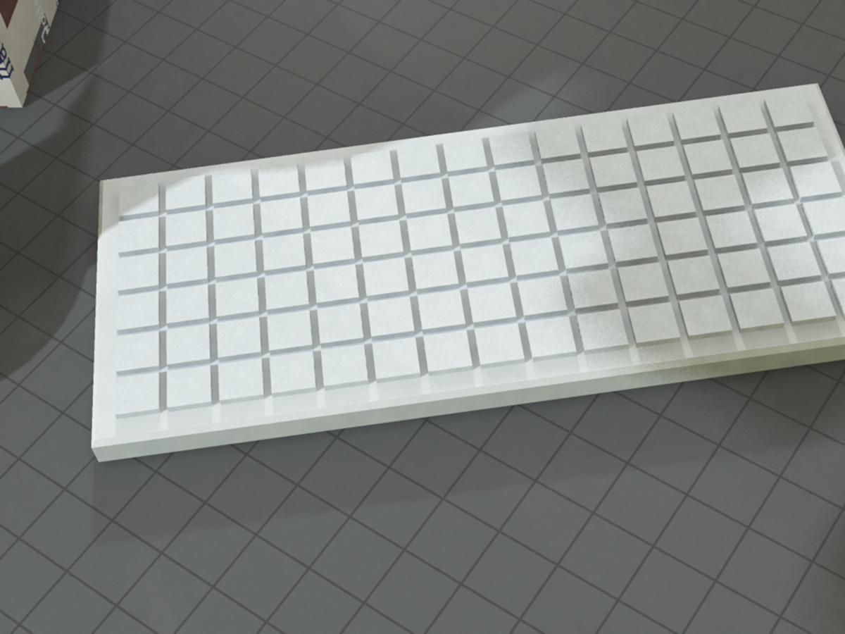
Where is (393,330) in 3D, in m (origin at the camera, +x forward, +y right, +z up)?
(0.515, -0.011, -0.005)

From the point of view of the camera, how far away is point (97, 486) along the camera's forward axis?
50.5 cm

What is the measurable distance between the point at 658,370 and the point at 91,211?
24.6 cm

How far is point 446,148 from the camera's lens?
56.7 centimetres

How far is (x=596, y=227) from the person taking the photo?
1.767ft

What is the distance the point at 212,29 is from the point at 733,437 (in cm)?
31.0

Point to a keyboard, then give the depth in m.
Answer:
(468, 271), 0.529 m

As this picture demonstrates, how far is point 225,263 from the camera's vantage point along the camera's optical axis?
21.26 inches

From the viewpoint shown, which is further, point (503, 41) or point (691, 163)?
point (503, 41)

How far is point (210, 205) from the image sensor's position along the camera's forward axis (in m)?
0.56

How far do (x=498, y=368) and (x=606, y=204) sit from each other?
0.09 metres

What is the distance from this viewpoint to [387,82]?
61.6 centimetres

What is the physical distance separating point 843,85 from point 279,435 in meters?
0.29

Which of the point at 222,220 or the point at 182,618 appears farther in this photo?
the point at 222,220

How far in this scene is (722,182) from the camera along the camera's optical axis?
0.55 metres

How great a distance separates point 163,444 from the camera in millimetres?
504

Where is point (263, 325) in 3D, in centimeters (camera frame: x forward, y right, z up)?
(52.5, -6.0, -0.3)
